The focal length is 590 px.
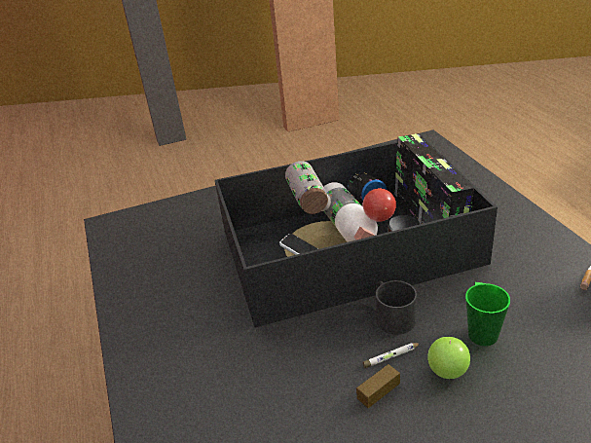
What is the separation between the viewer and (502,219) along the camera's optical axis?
1.587 metres

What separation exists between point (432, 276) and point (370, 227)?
0.191 metres

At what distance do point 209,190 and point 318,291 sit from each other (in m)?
0.667

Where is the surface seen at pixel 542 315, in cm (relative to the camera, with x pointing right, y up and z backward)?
(54.9, -20.9, -127.8)

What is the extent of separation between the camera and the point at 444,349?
1.131 metres

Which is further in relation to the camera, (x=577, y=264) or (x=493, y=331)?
(x=577, y=264)

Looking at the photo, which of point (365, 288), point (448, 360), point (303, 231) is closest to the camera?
point (448, 360)

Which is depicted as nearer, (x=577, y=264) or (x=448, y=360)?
(x=448, y=360)

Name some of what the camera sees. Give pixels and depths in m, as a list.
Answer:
- bottle (347, 212): 1.470 m
- mug (395, 315): 1.245 m
- jar (306, 187): 1.452 m

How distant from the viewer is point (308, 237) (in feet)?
5.205

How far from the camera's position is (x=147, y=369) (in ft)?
4.156

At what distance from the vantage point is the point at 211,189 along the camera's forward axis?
186.2 cm

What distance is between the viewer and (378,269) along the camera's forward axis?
1.344 metres

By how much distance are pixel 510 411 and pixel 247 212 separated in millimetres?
859

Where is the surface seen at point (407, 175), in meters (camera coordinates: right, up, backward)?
(0.304, 0.124, -1.583)

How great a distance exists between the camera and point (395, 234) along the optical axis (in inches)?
51.27

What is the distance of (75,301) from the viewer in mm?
2489

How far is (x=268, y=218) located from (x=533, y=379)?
82.3cm
